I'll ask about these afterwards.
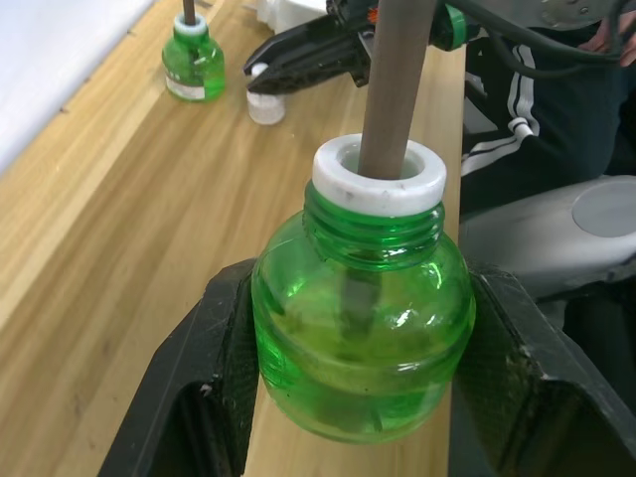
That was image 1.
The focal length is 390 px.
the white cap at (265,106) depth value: 11.3 in.
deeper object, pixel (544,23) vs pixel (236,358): Pixel (544,23).
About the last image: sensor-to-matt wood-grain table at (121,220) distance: 9.8 in.
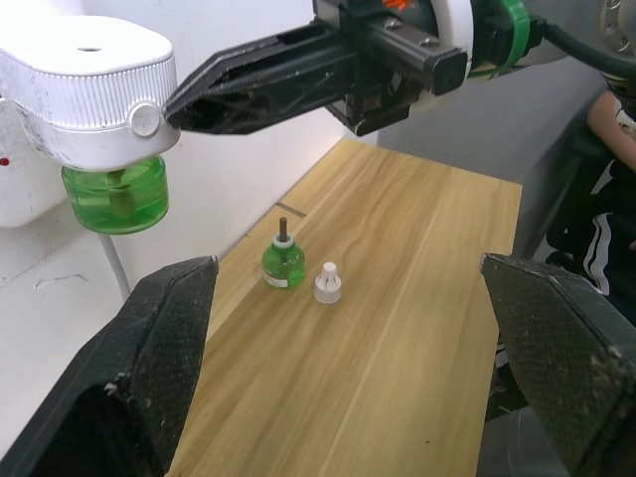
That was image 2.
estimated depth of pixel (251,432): 12.3 in.
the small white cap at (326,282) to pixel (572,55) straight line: 10.8 in.
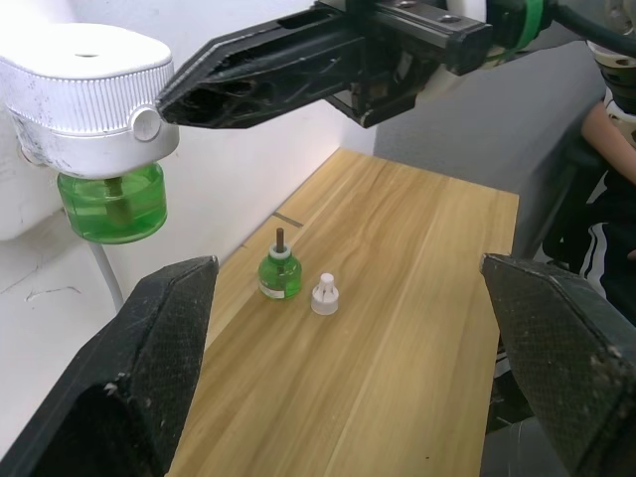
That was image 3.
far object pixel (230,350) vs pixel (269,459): Pixel (230,350).
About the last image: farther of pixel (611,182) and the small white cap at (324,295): Pixel (611,182).
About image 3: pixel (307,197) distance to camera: 22.1 in.
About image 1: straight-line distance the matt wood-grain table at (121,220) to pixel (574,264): 13.6 in.
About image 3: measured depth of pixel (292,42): 5.1 in.
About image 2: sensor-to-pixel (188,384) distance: 3.1 in.
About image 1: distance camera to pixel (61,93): 10.9 in.
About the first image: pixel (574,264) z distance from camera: 12.6 in.
